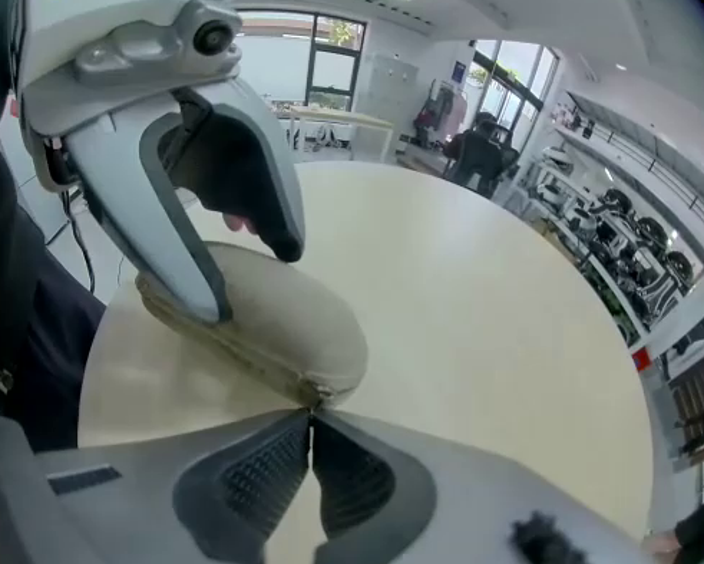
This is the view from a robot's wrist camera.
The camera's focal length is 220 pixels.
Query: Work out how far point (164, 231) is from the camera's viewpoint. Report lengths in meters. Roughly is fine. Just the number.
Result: 0.07
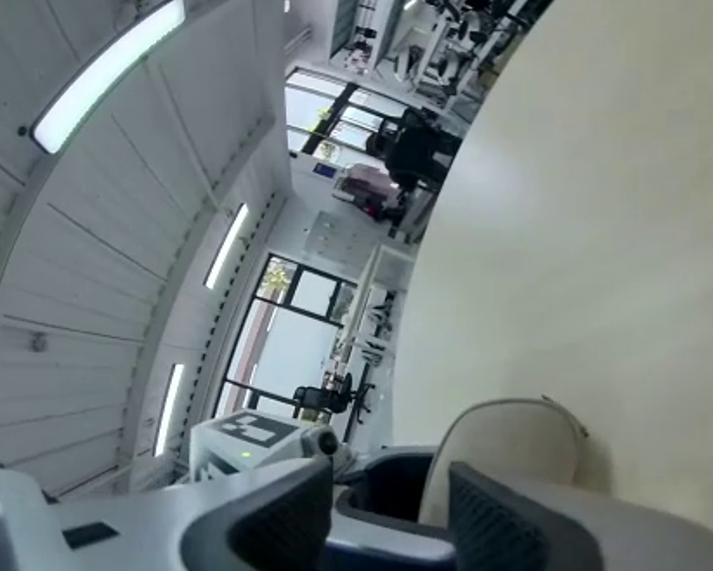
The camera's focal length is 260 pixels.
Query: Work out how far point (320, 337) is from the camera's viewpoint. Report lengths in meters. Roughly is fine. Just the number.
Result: 5.00
